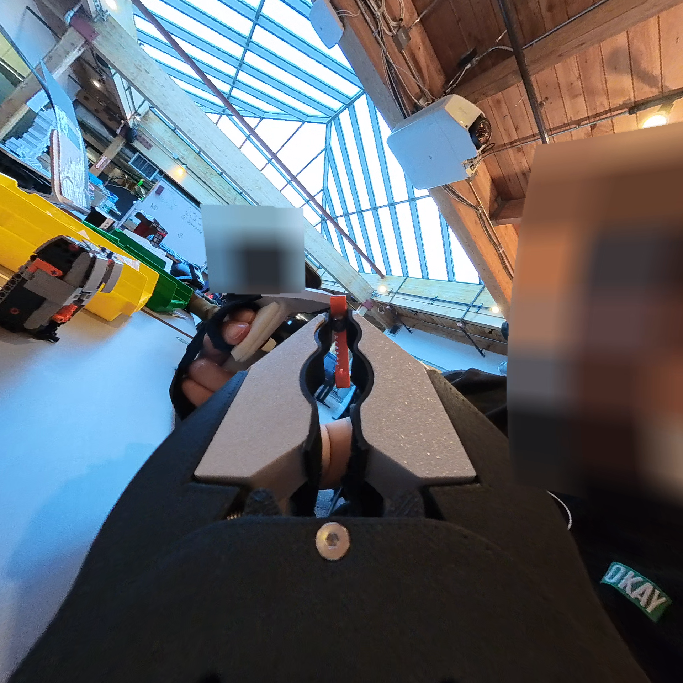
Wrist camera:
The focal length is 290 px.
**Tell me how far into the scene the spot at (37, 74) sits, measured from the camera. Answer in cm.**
100.6 cm.

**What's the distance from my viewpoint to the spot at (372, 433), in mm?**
74 mm.

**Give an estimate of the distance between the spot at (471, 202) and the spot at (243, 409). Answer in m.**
3.505 m.

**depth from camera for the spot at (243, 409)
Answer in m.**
0.081 m.

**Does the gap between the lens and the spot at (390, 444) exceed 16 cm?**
No.

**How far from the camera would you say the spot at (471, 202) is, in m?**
2.959 m.

